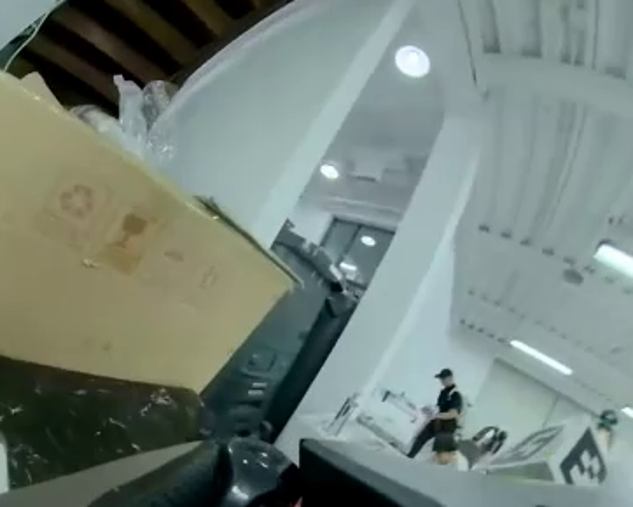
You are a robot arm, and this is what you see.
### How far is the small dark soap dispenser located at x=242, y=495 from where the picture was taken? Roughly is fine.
7 cm

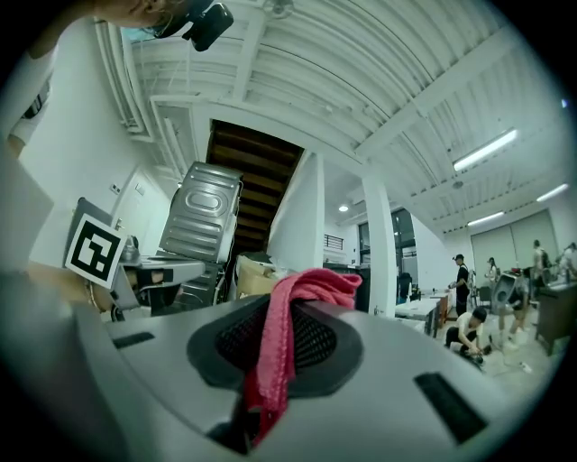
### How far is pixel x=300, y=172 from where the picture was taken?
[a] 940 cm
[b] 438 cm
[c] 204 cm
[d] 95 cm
c

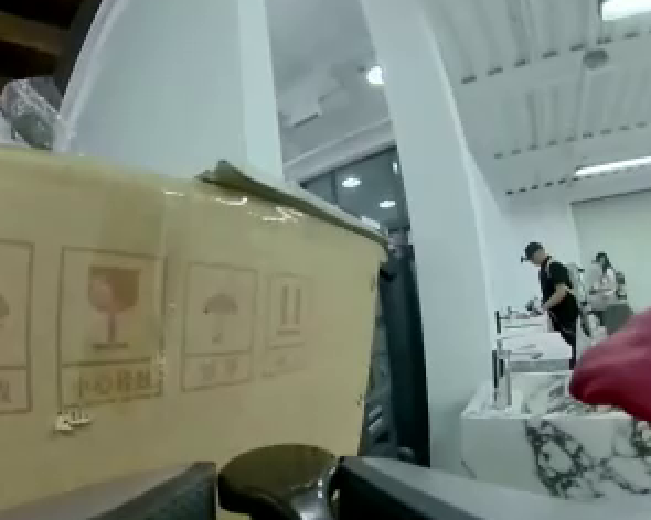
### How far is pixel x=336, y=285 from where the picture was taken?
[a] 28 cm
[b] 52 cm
a

